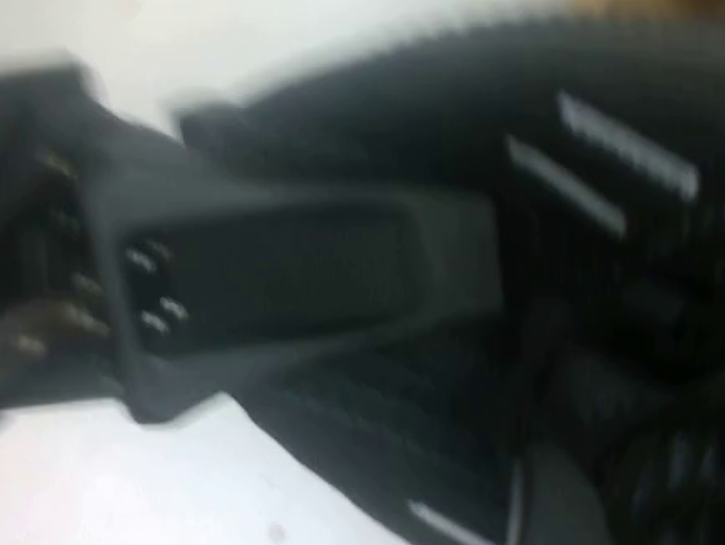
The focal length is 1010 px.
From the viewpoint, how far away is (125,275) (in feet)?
0.651

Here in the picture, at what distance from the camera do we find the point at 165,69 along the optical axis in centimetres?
76.1

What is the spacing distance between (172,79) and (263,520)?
0.352 meters

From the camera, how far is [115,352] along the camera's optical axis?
20.3 cm

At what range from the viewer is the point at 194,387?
8.17 inches

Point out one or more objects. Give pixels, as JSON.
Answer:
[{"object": "shoe", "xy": [631, 190]}]

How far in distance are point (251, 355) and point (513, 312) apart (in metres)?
0.054

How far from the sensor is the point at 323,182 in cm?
20.8

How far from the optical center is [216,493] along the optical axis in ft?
1.905

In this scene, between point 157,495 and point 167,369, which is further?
point 157,495

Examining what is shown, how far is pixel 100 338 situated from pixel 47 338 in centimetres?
1.1

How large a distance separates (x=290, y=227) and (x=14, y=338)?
5.6 centimetres

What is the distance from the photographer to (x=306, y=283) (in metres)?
0.202

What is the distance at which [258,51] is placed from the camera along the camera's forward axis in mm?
715

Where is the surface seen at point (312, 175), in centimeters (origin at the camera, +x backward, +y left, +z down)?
(-21.0, 1.0, -2.0)

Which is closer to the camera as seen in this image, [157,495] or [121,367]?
[121,367]

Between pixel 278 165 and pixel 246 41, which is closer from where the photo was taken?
pixel 278 165

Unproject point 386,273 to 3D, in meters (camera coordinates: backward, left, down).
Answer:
(-0.201, -0.005, 0.000)
